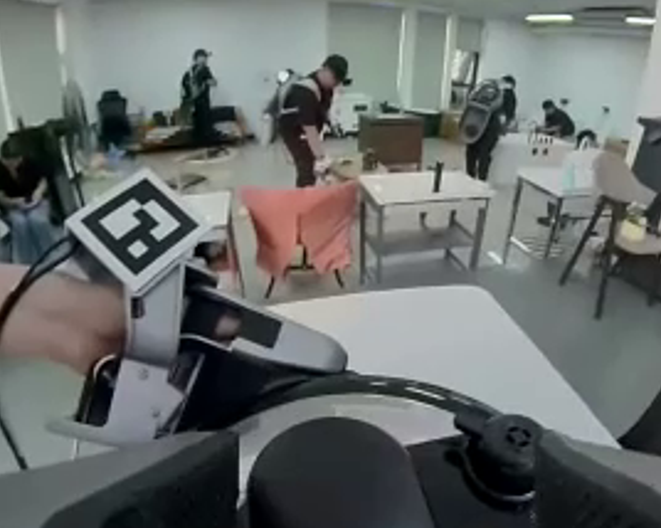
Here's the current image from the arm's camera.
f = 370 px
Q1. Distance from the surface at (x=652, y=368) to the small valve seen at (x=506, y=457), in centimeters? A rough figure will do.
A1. 197 cm

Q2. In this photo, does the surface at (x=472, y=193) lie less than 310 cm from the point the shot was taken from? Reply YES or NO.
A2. YES

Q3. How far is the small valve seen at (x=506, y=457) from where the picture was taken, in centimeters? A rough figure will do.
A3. 13 cm

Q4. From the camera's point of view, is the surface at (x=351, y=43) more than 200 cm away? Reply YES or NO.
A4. YES

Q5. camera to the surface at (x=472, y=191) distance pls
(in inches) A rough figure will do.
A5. 80 in

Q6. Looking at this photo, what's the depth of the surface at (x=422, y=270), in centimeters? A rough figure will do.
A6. 235 cm

